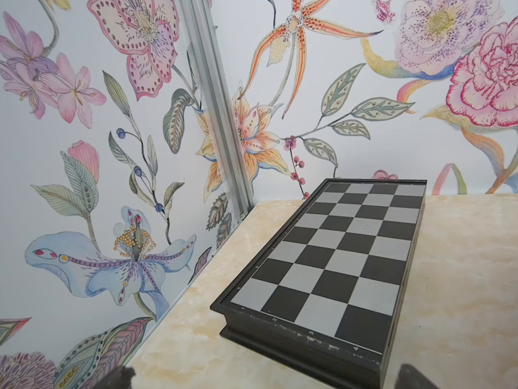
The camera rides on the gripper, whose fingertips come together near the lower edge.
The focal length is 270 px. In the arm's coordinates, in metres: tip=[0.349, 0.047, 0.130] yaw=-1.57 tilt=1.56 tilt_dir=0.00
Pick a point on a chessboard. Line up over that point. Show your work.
Chessboard: at (337, 261)
Where the gripper would land: below the picture
Error right in the picture ≈ 0.062 m
Error up in the picture ≈ 0.177 m
Picture right, in the arm's axes = (cos(yaw), sin(yaw)) = (cos(-1.57), sin(-1.57)) = (0.001, -1.000)
Picture up, in the arm's axes = (-sin(yaw), cos(yaw)) = (1.000, 0.001)
Move = error right * picture right + error up * picture up = 0.062 * (0.001, -1.000) + 0.177 * (1.000, 0.001) = (0.177, -0.062) m
Target = tip + move = (0.349, 0.047) + (0.177, -0.062) = (0.526, -0.015) m
Length of the move = sqrt(0.177^2 + (-0.062)^2) = 0.188 m
Lined up before the move (within 0.02 m)? 0.188 >= 0.02, so no
